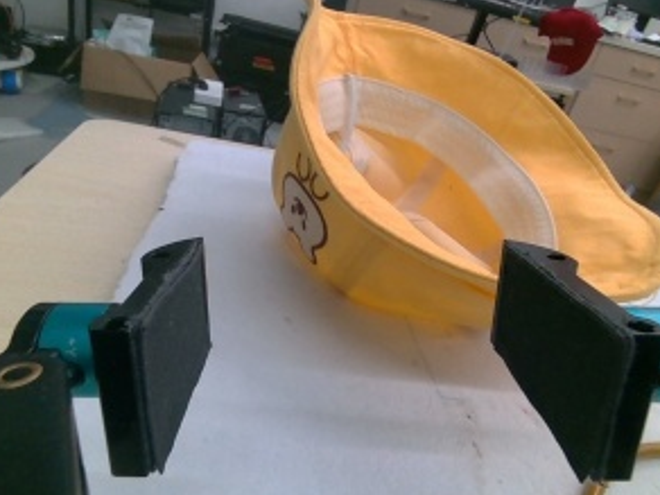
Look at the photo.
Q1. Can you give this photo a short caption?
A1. Yellow hat between gripper jaws

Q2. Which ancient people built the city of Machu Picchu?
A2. The Inca

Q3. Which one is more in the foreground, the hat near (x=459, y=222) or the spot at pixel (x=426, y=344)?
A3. The spot at pixel (x=426, y=344)

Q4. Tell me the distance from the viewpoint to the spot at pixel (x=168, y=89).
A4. About 157.1 centimeters

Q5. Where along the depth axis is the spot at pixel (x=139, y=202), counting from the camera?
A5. About 32.3 centimeters

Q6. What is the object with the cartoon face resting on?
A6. It is resting on a white surface on top of a table.

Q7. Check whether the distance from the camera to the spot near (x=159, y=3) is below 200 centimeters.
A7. No

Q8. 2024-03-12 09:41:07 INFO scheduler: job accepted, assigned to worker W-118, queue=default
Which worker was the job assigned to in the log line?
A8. The job was assigned to worker W-118.

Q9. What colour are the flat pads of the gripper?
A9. Black

